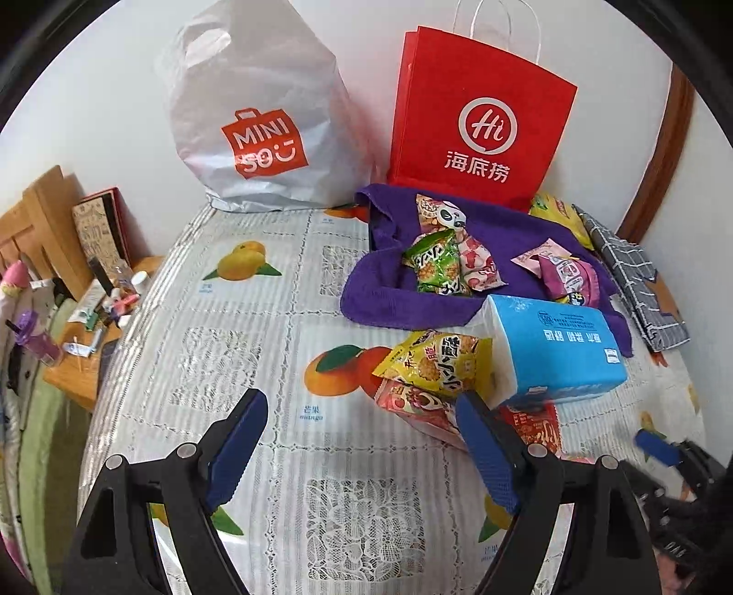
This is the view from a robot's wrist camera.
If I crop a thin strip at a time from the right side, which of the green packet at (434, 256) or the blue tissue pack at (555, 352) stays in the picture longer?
The green packet

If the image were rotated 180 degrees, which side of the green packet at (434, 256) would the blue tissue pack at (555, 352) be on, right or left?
Left

